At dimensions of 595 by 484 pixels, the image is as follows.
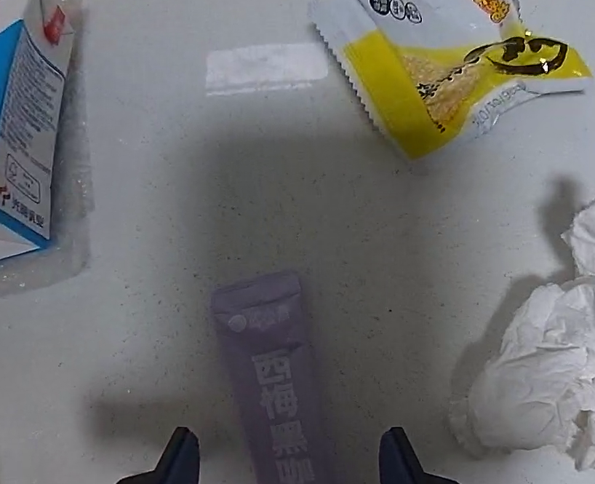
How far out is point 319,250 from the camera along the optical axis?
0.460 ft

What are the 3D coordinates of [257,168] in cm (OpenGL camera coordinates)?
(-1.3, 2.5, -15.0)

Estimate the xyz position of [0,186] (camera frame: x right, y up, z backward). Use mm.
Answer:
(-85, 20, -110)

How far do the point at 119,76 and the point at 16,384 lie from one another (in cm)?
12.7

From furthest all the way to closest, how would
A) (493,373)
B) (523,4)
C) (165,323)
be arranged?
(523,4) → (165,323) → (493,373)

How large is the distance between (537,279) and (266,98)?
0.113 metres

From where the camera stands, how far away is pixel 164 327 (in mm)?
135

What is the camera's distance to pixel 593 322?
0.109 meters

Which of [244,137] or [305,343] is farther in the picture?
[244,137]

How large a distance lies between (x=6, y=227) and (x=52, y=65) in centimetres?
7.5

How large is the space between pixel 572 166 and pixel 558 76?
35 millimetres

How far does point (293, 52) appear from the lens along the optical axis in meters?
0.166

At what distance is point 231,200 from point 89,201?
53mm

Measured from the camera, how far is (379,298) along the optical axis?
135 millimetres

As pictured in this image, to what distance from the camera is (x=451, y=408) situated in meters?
0.123

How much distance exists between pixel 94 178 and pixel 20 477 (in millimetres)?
112

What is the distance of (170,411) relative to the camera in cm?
12.6

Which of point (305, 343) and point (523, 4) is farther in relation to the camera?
point (523, 4)

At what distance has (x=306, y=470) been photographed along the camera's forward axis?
0.114m

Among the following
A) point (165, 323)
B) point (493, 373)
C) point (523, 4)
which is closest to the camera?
point (493, 373)

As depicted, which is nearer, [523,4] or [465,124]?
[465,124]

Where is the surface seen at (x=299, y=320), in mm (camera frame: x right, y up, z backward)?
(1, -23, -131)

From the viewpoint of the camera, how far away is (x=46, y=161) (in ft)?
0.464
